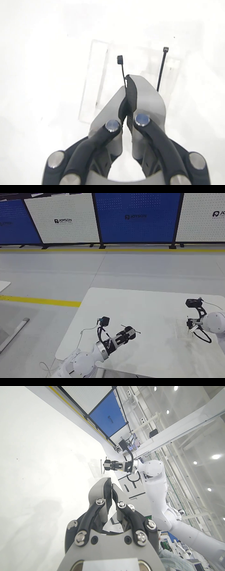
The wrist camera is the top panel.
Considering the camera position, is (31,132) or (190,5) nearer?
(190,5)

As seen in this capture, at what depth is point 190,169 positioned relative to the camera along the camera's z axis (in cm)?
5.9

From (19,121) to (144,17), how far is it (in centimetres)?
24.5

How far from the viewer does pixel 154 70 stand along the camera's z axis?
17.1 centimetres

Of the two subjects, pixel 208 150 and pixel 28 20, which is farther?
pixel 28 20

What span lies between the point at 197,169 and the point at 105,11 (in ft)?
0.601

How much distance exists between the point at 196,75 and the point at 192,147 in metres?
0.093

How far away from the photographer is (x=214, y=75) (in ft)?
0.496

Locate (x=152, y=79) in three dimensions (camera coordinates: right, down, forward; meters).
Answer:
(0.052, -0.017, 0.174)

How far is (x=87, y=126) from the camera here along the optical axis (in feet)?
0.707

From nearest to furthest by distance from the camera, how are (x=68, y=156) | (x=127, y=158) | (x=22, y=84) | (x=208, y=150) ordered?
(x=68, y=156)
(x=208, y=150)
(x=127, y=158)
(x=22, y=84)

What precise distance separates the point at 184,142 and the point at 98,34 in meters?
0.177

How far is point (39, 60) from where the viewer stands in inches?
8.59

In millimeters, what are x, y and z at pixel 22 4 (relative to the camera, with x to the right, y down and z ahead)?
(-119, -120, 207)

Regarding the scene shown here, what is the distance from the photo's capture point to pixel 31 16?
0.679 ft

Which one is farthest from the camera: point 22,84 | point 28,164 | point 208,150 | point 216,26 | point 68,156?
point 28,164

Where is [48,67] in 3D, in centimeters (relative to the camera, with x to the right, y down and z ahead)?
(-8.8, -3.6, 21.6)

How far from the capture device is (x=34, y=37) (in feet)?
0.698

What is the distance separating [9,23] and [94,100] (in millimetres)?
164

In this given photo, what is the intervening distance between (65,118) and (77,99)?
37 millimetres

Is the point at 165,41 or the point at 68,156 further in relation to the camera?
the point at 165,41

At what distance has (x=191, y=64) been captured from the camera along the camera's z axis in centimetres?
15.7

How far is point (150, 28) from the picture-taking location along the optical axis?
0.163 metres
